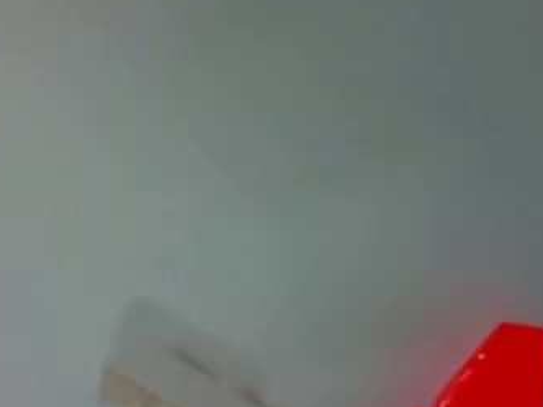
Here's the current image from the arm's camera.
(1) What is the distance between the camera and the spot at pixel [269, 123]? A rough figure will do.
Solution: 21 cm
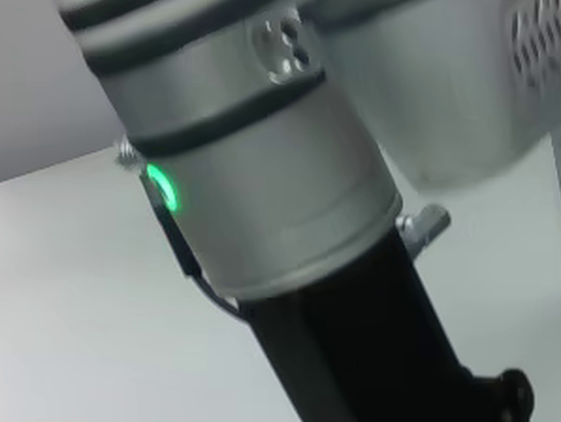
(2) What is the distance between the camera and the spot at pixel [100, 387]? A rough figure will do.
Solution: 54 cm
